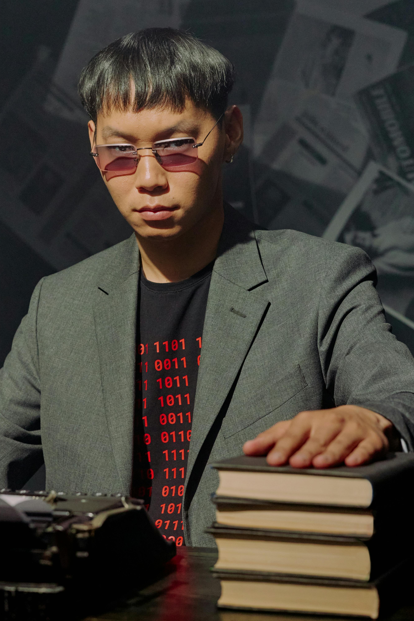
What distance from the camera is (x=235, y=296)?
161 centimetres

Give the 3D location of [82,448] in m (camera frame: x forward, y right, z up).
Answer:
(1.59, -0.22, -0.24)

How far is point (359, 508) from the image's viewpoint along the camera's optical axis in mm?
777

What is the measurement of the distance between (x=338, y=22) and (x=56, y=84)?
993mm

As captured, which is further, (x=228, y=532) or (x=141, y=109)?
(x=141, y=109)

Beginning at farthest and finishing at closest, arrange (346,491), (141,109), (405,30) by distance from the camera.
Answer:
(405,30) → (141,109) → (346,491)

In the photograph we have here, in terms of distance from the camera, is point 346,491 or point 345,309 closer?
point 346,491

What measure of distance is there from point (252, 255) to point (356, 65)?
1.46 m

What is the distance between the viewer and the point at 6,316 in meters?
3.21

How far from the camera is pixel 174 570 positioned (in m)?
0.98

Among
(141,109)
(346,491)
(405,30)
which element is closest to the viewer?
(346,491)

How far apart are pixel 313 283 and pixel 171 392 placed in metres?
0.32

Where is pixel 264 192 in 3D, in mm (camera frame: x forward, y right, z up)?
(2999, 189, 392)

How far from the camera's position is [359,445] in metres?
0.89

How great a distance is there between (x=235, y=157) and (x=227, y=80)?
55.7 inches

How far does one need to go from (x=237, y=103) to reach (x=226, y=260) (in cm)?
143

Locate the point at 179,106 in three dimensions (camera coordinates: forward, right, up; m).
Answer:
(1.54, -0.05, 0.35)

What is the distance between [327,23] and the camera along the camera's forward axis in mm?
2907

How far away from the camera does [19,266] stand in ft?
10.5

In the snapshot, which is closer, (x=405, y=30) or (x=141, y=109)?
(x=141, y=109)

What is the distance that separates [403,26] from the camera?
2854 millimetres

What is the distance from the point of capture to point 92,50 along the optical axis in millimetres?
3128

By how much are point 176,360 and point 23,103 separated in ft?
6.04
